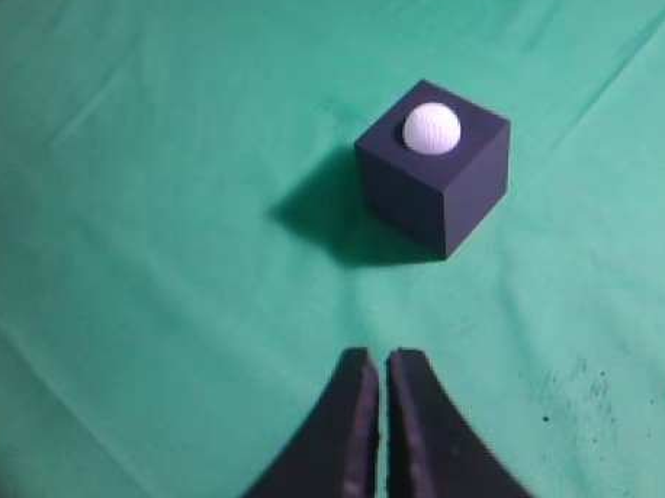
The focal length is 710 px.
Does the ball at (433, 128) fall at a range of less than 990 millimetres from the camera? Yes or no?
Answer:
Yes
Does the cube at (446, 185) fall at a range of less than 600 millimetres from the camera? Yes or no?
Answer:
Yes
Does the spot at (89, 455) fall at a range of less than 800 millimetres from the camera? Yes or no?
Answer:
Yes
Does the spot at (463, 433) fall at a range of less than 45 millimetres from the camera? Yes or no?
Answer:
No
